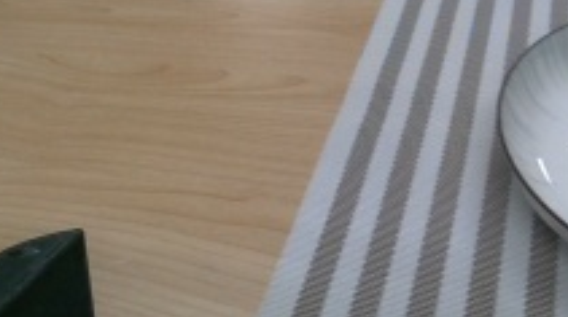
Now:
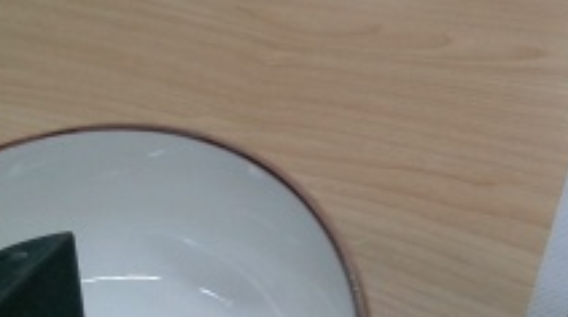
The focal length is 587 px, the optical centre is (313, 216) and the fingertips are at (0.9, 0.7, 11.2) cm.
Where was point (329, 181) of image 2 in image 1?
[103, 208]
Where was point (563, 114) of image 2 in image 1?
[314, 133]
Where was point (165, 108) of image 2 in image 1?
out of view
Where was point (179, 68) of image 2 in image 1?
out of view
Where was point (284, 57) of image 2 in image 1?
[76, 99]
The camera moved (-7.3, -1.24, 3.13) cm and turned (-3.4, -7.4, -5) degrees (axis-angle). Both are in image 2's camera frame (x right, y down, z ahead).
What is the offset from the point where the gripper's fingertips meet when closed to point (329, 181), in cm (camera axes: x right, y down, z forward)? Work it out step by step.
Same point in image 1: (103, 208)
Lens distortion: small
Without the rotation = (103, 208) rotated by (3.4, 7.4, 5) degrees = (187, 160)
Disparity in x = 187 - 329 = -142 px
Pixels from centre = 187 - 313 = -126 px
Depth = (focal length × move right - pixels from centre × move ahead) / disparity = (587 × (-7.3) - (-126) × 3.13) / (-142) = (-4285.1 - (-394.38)) / (-142) = -3890.72 / (-142) = 27.4 cm
Right of the camera = (x - centre x) × depth / focal length = (329 - 313) × 27.4 / 587 = 0.7 cm
Down from the camera = (y - centre y) × depth / focal length = (181 - 216) × 27.4 / 587 = -1.6 cm
From the fingertips = (right, down, depth) - fingertips = (0.7, -1.6, 27.4) - (0.9, 0.7, 11.2) = (-0.2, -2.3, 16.2) cm
If I closed now, would that point be between the fingertips? no
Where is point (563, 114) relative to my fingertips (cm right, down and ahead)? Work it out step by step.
Same point in image 1: (314, 133)
Lens distortion: small
Without the rotation = (314, 133) rotated by (3.4, 7.4, 5) degrees = (400, 100)
Disparity in x = 400 - 563 = -163 px
Pixels from centre = 400 - 313 = 87 px
Depth = (focal length × move right - pixels from centre × move ahead) / disparity = (587 × (-7.3) - 87 × 3.13) / (-163) = (-4285.1 - 272.31) / (-163) = -4557.41 / (-163) = 28.0 cm
Right of the camera = (x - centre x) × depth / focal length = (563 - 313) × 28.0 / 587 = 11.9 cm
Down from the camera = (y - centre y) × depth / focal length = (114 - 216) × 28.0 / 587 = -4.9 cm
From the fingertips = (right, down, depth) - fingertips = (11.9, -4.9, 28.0) - (0.9, 0.7, 11.2) = (11.0, -5.6, 16.8) cm
If I closed now, would that point be between the fingertips? no
